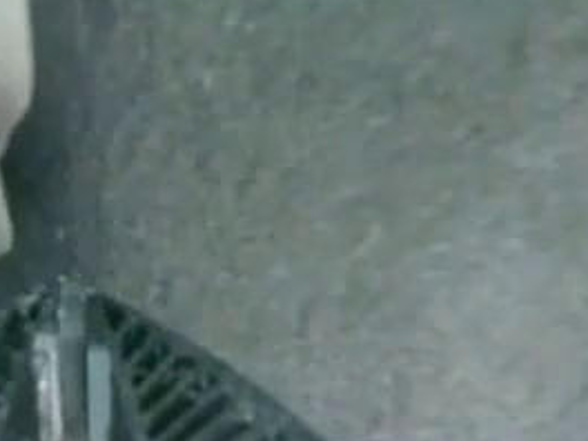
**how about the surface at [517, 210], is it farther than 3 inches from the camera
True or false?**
true

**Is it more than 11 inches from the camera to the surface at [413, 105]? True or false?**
false

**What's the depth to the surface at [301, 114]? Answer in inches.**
5.4 inches

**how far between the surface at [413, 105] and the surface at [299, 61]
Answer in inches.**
0.7 inches

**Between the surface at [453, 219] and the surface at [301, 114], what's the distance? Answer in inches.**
1.0 inches

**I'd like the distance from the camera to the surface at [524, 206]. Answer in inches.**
5.6 inches

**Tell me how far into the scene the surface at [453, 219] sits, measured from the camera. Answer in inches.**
5.6 inches

